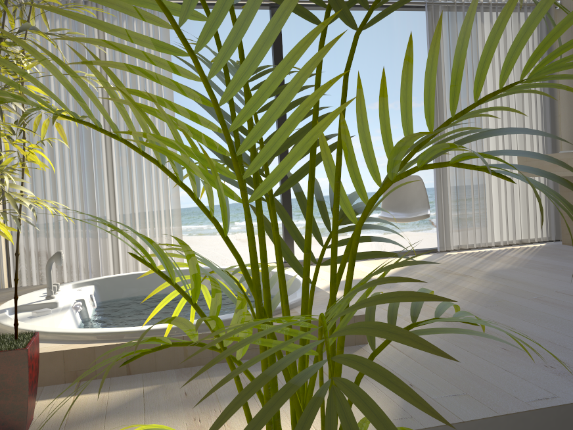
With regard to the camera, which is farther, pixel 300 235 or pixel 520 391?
pixel 520 391

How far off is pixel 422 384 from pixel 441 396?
0.11 meters

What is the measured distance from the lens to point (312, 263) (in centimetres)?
467

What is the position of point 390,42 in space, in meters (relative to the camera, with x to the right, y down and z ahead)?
(2.68, -4.43, 14.85)

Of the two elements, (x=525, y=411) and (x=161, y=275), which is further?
(x=525, y=411)

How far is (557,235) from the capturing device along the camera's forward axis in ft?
16.8

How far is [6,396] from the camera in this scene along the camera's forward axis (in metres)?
1.68

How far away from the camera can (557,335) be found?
8.00 feet

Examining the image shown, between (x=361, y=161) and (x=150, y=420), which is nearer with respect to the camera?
(x=150, y=420)

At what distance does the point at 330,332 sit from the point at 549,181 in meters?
4.83

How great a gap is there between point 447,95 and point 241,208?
34.2 ft

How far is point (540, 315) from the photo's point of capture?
277 cm

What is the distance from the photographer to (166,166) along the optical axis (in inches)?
166

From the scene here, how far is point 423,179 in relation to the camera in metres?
15.0

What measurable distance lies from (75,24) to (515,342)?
11.5ft

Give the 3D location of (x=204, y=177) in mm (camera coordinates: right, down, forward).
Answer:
(-105, -48, 735)

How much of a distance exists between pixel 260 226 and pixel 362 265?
12.4 ft

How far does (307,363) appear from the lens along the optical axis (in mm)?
936

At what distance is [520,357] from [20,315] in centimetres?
222

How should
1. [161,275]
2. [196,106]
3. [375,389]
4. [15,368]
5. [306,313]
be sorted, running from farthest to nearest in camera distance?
1. [196,106]
2. [375,389]
3. [15,368]
4. [306,313]
5. [161,275]

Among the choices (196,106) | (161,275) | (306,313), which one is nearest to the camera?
(161,275)

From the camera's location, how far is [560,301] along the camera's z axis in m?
3.02

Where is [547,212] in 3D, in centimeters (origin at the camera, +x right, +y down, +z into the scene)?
(224, -3, 505)
